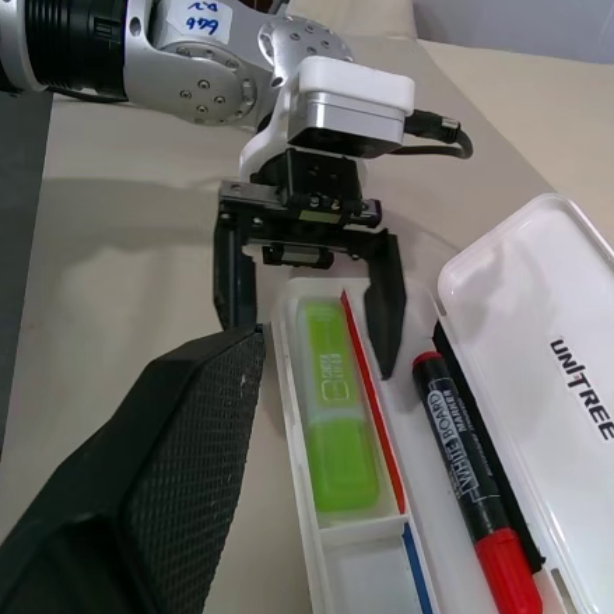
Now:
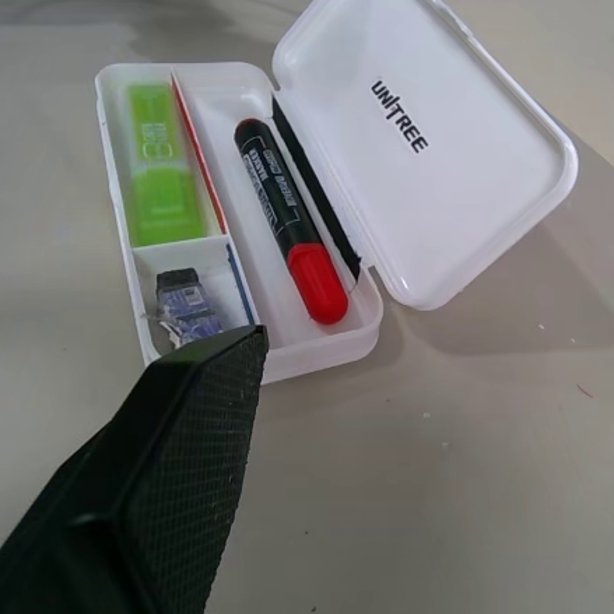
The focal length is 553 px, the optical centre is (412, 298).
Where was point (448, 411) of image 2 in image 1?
out of view
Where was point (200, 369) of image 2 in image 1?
on the gripper
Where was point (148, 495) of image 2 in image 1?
on the gripper
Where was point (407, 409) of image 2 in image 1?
out of view
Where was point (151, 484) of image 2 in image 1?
on the gripper
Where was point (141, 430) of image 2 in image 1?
on the gripper
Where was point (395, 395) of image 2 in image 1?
out of view
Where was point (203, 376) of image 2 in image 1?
on the gripper
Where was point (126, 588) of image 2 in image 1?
on the gripper
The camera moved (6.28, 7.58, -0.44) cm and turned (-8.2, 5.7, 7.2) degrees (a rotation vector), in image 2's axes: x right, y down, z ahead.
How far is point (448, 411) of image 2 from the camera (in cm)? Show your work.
Match in image 1: out of view, so can't triangulate
Depth by eye ≈ 21.7 cm
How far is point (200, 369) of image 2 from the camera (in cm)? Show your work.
Match in image 1: it moves with the camera, so can't triangulate
Depth by eye ≈ 7.3 cm
